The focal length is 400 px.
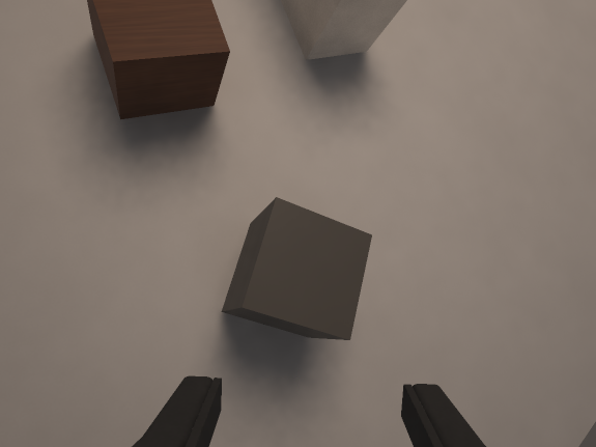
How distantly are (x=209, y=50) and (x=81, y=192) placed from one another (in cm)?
8.5

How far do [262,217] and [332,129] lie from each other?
0.288 feet

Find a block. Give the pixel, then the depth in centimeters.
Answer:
(300, 273), 15.8 centimeters

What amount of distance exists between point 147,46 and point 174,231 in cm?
8.0

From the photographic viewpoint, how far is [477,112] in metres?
0.281

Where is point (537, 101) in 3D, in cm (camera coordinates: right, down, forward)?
(19.1, -9.7, 30.9)

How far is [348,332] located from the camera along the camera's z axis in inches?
6.25

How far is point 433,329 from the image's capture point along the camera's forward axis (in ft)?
0.742

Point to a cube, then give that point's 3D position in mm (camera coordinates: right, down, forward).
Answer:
(157, 39), at (-56, -73, 160)

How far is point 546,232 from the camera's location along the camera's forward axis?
0.908 feet

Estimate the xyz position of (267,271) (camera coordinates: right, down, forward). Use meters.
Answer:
(-0.011, 0.018, 0.153)

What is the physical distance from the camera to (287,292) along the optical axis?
15.4 cm

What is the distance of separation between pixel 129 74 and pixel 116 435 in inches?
5.74

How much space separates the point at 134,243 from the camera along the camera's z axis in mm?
183

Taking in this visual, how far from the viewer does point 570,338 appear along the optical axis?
0.855 feet

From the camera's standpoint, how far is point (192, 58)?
166 mm
